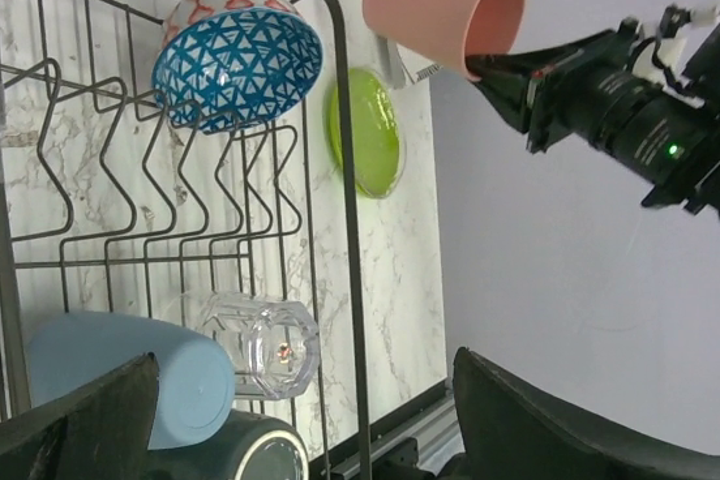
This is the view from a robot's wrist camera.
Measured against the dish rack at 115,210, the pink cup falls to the right in the image.
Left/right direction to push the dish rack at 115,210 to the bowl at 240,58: right.
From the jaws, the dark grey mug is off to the left as seen in the photo.
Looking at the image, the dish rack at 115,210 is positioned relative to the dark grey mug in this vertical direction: up.
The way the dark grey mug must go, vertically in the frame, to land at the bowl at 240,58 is up.
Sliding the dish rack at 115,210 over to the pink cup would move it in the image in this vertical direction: up.
